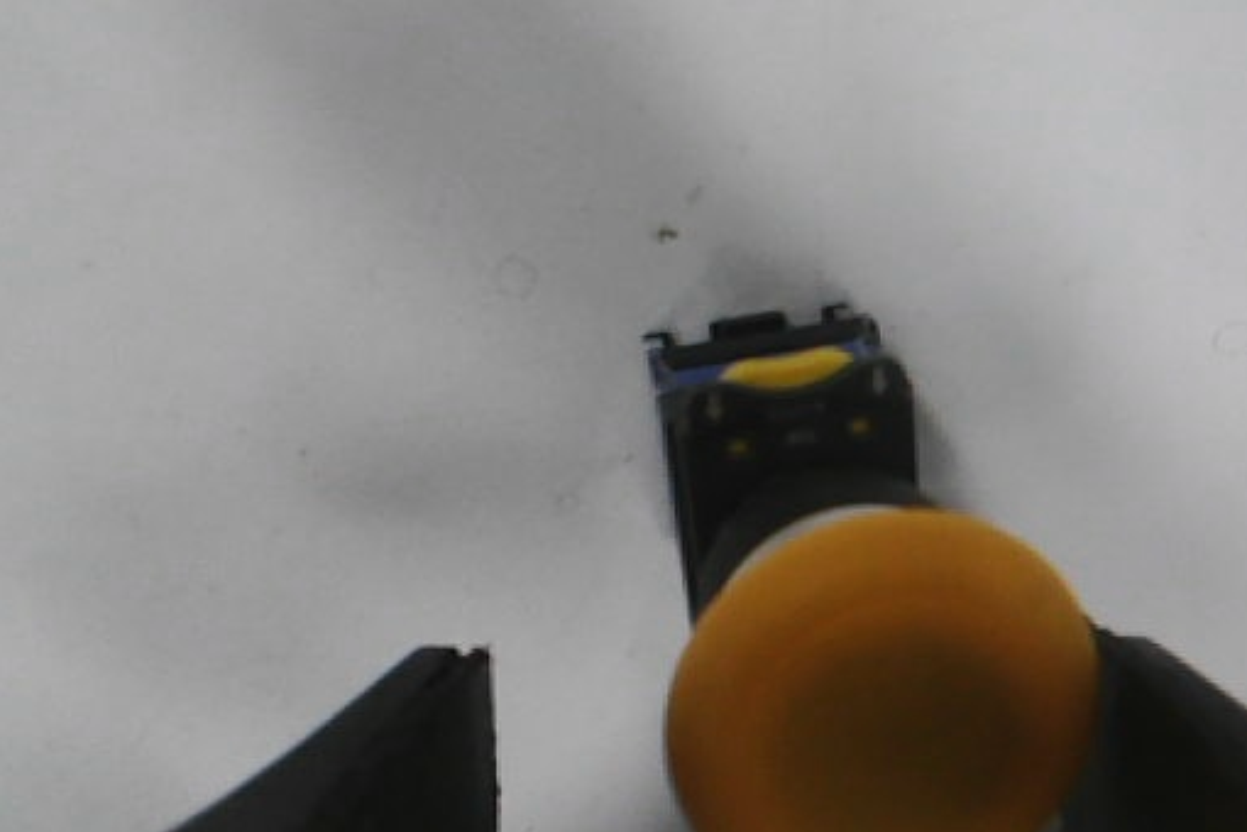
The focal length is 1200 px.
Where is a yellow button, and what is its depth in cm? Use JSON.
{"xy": [881, 710], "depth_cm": 10.0}
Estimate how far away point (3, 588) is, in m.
0.162
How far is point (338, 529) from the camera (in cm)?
16.8
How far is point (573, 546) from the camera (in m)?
0.175
